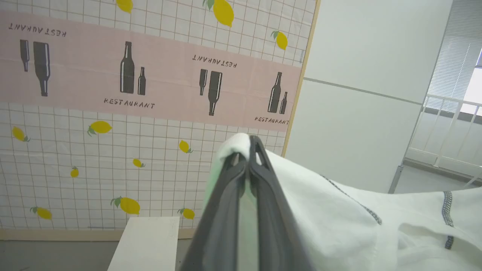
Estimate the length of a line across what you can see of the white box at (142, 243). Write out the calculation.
Physical span ≈ 21.5 cm
Opposite edges: (118, 243), (176, 243)
Apparent span = 176 - 118 = 58 px
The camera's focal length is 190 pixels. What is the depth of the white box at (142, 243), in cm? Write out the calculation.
Distance from the camera = focal length * physical span / apparent span = 190 * 21.5 / 58 = 70.4 cm
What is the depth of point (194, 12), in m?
0.66
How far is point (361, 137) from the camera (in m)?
1.19
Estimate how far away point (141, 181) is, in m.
0.78
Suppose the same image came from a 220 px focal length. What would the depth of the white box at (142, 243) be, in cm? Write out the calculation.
Distance from the camera = focal length * physical span / apparent span = 220 * 21.5 / 58 = 81.6 cm
